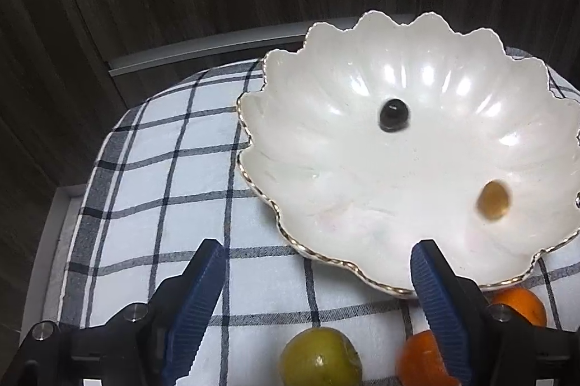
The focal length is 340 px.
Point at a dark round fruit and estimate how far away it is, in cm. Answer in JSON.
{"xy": [394, 114], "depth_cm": 29.4}
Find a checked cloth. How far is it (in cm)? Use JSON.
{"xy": [165, 202], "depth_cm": 27.9}
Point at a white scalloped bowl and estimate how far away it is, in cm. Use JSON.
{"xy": [534, 90], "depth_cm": 27.3}
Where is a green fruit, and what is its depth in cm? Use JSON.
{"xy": [320, 363], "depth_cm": 15.9}
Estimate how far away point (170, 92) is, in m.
0.38
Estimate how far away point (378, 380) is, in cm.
18.4
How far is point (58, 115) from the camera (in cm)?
61.6
